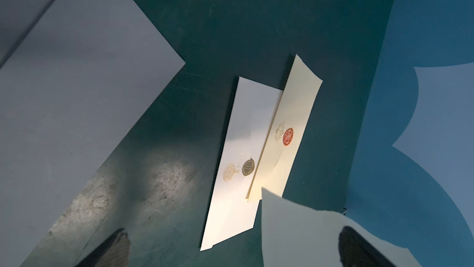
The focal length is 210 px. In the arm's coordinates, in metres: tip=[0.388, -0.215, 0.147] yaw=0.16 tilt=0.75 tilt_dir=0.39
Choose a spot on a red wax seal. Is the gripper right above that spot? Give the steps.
Red wax seal: pixel (287, 137)
Spot straight below the gripper: (136, 133)
Offset right in the picture ≈ 0.237 m
Offset up in the picture ≈ -0.076 m
Picture right, in the arm's axes = (cos(yaw), sin(yaw)) = (cos(0.16), sin(0.16)) = (0.987, 0.159)
Picture up, in the arm's axes = (-sin(yaw), cos(yaw)) = (-0.159, 0.987)
Move = offset right * picture right + offset up * picture up = 0.237 * (0.987, 0.159) + (-0.076) * (-0.159, 0.987) = (0.246, -0.037) m
New position = tip + move = (0.388, -0.215) + (0.246, -0.037) = (0.634, -0.252) m
Length of the move = sqrt(0.246^2 + (-0.037)^2) = 0.249 m
Lined up (within 0.02 m)? 0.249 >= 0.02, so no
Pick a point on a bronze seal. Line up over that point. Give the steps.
Bronze seal: pixel (247, 167)
Spot straight below the gripper: (136, 133)
Offset right in the picture ≈ 0.142 m
Offset up in the picture ≈ -0.092 m
Picture right, in the arm's axes = (cos(yaw), sin(yaw)) = (cos(0.16), sin(0.16)) = (0.987, 0.159)
Picture up, in the arm's axes = (-sin(yaw), cos(yaw)) = (-0.159, 0.987)
Move = offset right * picture right + offset up * picture up = 0.142 * (0.987, 0.159) + (-0.092) * (-0.159, 0.987) = (0.155, -0.068) m
New position = tip + move = (0.388, -0.215) + (0.155, -0.068) = (0.543, -0.283) m
Length of the move = sqrt(0.155^2 + (-0.068)^2) = 0.169 m
Lined up before the move (within 0.02 m)? 0.169 >= 0.02, so no
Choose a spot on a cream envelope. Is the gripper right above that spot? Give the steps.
Cream envelope: pixel (299, 100)
Spot straight below the gripper: (136, 133)
Offset right in the picture ≈ 0.260 m
Offset up in the picture ≈ -0.019 m (measured in the arm's xy plane; from this camera angle, the point appears above the landing spot)
Picture right, in the arm's axes = (cos(yaw), sin(yaw)) = (cos(0.16), sin(0.16)) = (0.987, 0.159)
Picture up, in the arm's axes = (-sin(yaw), cos(yaw)) = (-0.159, 0.987)
Move = offset right * picture right + offset up * picture up = 0.260 * (0.987, 0.159) + (-0.019) * (-0.159, 0.987) = (0.260, 0.023) m
New position = tip + move = (0.388, -0.215) + (0.260, 0.023) = (0.648, -0.192) m
Length of the move = sqrt(0.260^2 + 0.023^2) = 0.261 m
Lined up (within 0.02 m)? 0.261 >= 0.02, so no
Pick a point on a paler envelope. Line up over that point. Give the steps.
Paler envelope: pixel (237, 211)
Spot straight below the gripper: (136, 133)
Offset right in the picture ≈ 0.124 m
Offset up in the picture ≈ -0.155 m
Picture right, in the arm's axes = (cos(yaw), sin(yaw)) = (cos(0.16), sin(0.16)) = (0.987, 0.159)
Picture up, in the arm's axes = (-sin(yaw), cos(yaw)) = (-0.159, 0.987)
Move = offset right * picture right + offset up * picture up = 0.124 * (0.987, 0.159) + (-0.155) * (-0.159, 0.987) = (0.147, -0.133) m
New position = tip + move = (0.388, -0.215) + (0.147, -0.133) = (0.535, -0.348) m
Length of the move = sqrt(0.147^2 + (-0.133)^2) = 0.198 m
Lined up before the move (within 0.02 m)? 0.198 >= 0.02, so no
